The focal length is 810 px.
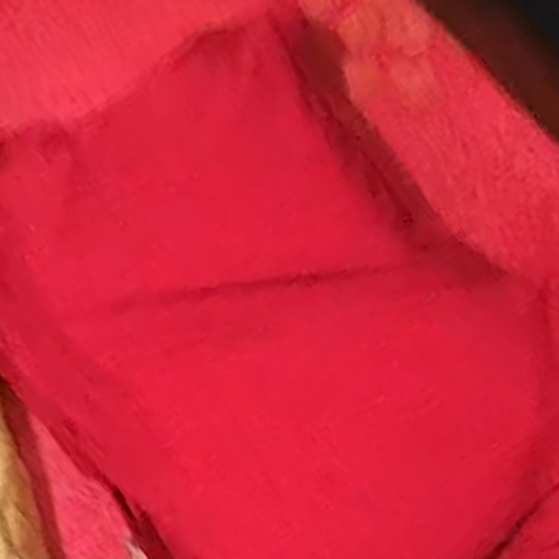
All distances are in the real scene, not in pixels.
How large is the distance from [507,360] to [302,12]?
0.438 m

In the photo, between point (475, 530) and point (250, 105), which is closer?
point (475, 530)

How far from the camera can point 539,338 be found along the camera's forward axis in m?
0.667

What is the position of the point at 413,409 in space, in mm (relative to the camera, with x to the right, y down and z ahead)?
(116, 113, 688)

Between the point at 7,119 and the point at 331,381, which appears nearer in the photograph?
the point at 331,381

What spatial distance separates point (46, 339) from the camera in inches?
29.50

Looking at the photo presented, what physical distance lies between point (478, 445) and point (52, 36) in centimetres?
63.1

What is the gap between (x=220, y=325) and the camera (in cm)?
73.5

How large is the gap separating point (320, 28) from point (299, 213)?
0.808ft

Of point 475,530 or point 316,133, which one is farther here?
point 316,133

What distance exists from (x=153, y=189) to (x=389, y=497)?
0.347 metres

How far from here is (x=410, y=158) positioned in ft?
2.760

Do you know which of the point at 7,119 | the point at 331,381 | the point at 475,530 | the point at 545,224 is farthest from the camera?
the point at 7,119

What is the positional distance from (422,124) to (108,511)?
490mm

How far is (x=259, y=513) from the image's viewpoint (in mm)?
663

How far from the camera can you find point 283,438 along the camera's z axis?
695mm

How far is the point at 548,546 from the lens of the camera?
24.35 inches

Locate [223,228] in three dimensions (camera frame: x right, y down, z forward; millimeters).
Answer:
(-49, -44, 751)

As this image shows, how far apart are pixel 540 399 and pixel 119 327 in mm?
373

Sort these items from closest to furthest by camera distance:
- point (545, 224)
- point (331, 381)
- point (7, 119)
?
1. point (331, 381)
2. point (545, 224)
3. point (7, 119)

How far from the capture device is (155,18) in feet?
3.030

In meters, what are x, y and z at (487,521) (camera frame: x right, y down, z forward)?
(0.170, 0.198, 0.639)

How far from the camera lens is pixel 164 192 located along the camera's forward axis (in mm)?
758
